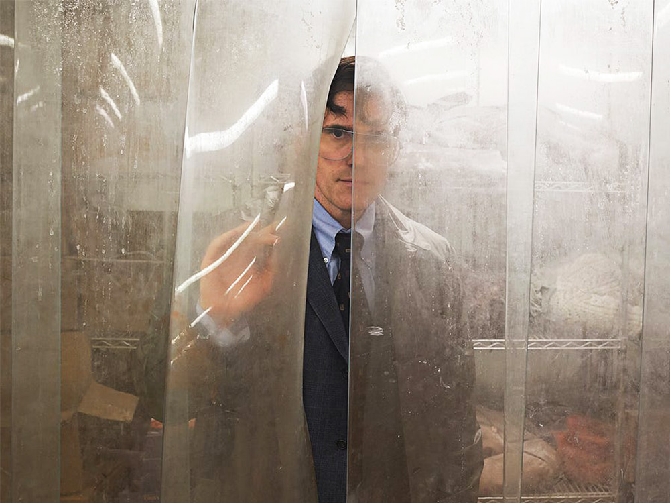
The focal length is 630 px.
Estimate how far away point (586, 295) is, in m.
1.147
